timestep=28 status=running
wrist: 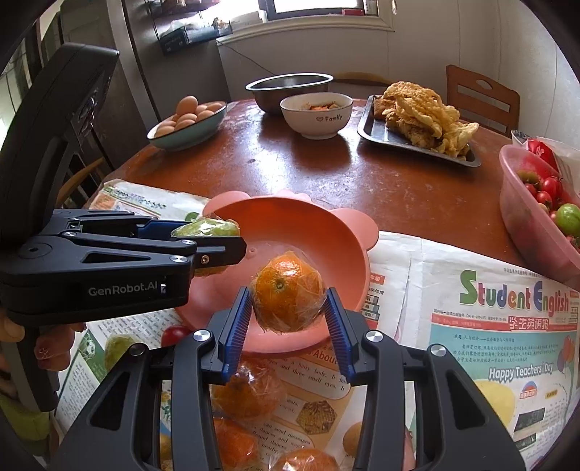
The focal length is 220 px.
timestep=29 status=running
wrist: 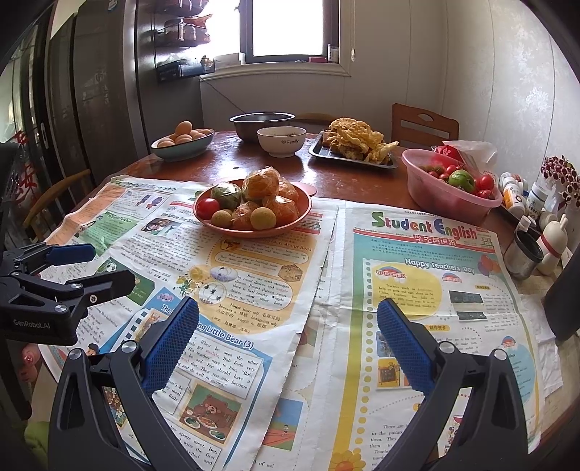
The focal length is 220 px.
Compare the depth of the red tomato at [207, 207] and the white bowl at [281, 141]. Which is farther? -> the white bowl
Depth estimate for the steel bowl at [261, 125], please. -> about 50.9cm
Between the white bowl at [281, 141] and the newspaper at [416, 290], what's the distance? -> about 37.5cm
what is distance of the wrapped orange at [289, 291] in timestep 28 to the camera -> about 9.4cm
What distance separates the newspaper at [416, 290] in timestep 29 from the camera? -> about 19.9cm
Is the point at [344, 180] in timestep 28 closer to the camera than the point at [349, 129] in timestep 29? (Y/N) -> Y
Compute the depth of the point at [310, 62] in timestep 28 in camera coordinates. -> about 83.6cm
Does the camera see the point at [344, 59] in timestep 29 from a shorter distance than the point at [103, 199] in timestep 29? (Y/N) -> N
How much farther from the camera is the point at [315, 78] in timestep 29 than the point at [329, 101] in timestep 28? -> 67.3cm
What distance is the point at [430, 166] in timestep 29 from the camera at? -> about 36.6cm
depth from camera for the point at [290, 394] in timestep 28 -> about 11.7cm
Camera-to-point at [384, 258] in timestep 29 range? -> about 23.6cm
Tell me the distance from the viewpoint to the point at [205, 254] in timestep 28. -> about 11.0cm
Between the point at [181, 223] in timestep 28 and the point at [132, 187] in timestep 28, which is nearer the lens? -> the point at [181, 223] in timestep 28
